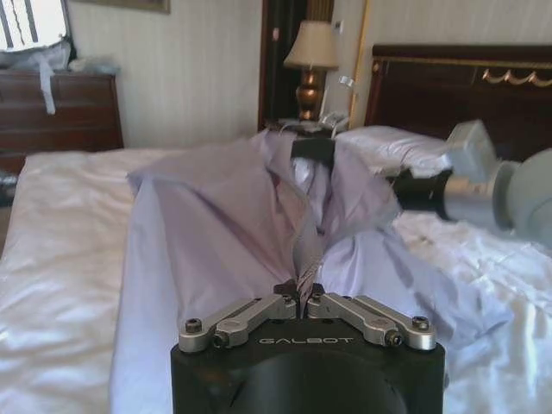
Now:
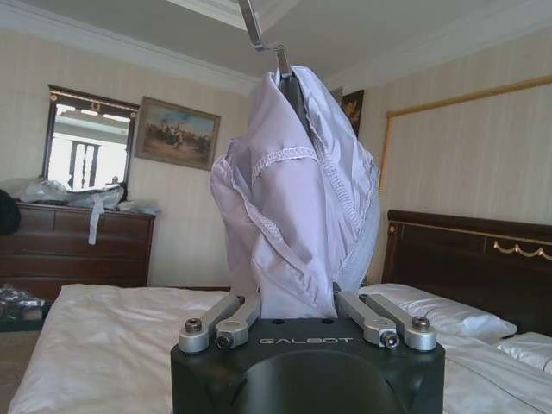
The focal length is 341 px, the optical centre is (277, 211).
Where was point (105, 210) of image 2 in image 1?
[55, 72]
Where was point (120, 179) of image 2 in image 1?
[63, 32]
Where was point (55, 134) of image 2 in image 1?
out of view
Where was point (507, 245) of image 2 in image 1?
[498, 73]
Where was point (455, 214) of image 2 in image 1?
[446, 42]
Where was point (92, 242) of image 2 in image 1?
[52, 111]
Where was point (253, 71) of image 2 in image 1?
out of view
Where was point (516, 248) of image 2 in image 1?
[506, 76]
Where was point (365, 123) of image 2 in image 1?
out of view
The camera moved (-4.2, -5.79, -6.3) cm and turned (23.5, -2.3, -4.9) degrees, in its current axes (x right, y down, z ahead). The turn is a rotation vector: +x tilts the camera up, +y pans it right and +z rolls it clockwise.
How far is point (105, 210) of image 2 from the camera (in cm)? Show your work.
Match in image 1: (55, 72)
Lens distortion: small
Without the rotation = (55, 72) rotated by (-23.5, 2.3, 4.9) degrees = (97, 204)
Disparity in x = 97 - 105 = -8 px, too small to triangulate
Depth ≈ 288.8 cm
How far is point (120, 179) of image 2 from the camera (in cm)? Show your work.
Match in image 1: (63, 32)
Lens distortion: small
Without the rotation = (63, 32) rotated by (-23.5, 2.3, 4.9) degrees = (114, 174)
Disparity in x = 114 - 120 = -6 px, too small to triangulate
Depth ≈ 332.1 cm
